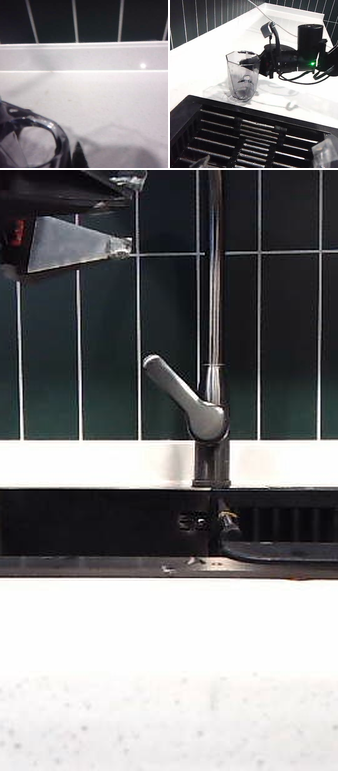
* **end effector approach offset of the upright mug located at (242, 75):** 32.6 cm
* **the upright mug located at (242, 75) left-right offset from the jaws:** 6.7 cm to the left
